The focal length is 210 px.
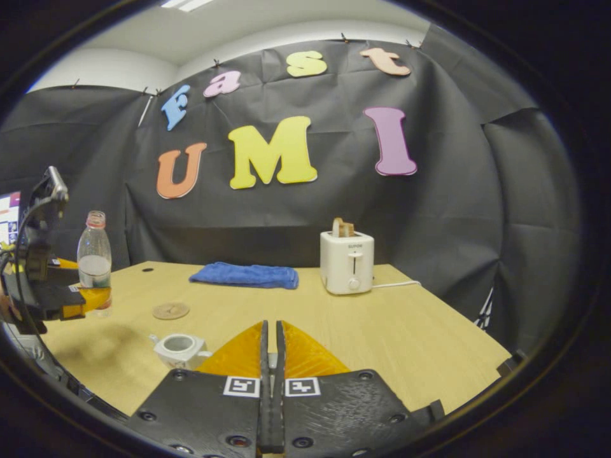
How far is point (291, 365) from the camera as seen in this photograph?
7.9 centimetres

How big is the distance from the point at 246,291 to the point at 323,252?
0.870 ft

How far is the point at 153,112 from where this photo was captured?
830 mm

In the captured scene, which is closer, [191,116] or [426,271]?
[426,271]

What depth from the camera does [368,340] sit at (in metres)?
0.287

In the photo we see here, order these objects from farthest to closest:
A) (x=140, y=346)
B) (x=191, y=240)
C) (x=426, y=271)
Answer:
(x=191, y=240) → (x=426, y=271) → (x=140, y=346)

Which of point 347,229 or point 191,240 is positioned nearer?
point 347,229

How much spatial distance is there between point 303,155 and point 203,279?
0.611 meters

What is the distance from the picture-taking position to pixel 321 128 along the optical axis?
683 mm

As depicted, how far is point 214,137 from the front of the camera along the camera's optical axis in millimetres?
793

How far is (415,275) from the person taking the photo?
2.161ft

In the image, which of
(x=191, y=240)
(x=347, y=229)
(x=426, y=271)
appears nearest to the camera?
(x=347, y=229)

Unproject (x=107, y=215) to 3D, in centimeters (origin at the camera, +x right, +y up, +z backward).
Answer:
(-107.9, 9.7, -70.9)

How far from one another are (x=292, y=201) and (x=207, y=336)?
57.4 cm

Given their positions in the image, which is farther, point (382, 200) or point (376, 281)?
point (382, 200)

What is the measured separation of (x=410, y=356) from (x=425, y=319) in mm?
134

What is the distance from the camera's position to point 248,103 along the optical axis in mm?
748

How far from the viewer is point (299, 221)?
0.730m

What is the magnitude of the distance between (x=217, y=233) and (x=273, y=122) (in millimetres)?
580

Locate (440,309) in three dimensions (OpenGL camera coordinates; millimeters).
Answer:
(316, -199, -351)

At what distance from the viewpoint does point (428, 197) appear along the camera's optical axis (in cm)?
60.9

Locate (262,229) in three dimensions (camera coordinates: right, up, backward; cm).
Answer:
(-16.2, -0.4, -75.7)

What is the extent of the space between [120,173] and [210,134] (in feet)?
2.145
